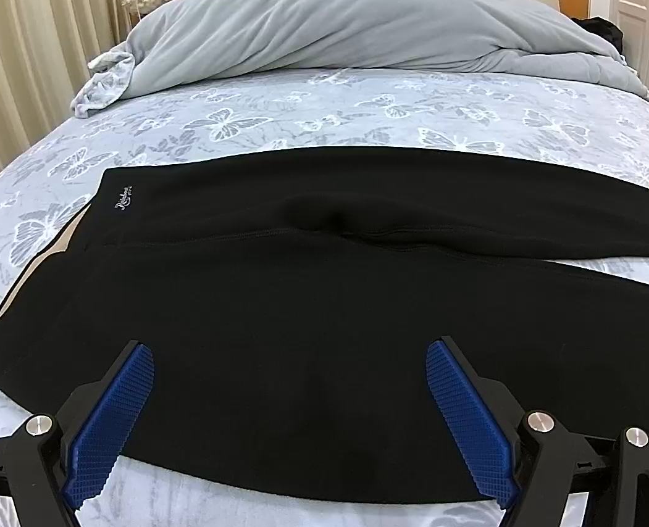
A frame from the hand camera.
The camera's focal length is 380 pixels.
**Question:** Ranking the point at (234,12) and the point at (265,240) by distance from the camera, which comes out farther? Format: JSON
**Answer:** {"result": "point at (234,12)"}

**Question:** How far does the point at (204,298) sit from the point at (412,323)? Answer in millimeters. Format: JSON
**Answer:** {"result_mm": 143}

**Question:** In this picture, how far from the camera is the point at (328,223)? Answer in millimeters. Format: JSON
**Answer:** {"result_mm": 304}

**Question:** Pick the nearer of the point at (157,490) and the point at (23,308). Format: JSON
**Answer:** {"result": "point at (157,490)"}

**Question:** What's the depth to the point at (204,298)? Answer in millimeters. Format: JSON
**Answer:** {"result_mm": 261}

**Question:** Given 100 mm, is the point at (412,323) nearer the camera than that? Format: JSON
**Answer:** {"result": false}

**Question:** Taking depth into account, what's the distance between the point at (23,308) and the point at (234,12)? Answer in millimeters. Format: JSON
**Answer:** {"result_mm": 819}

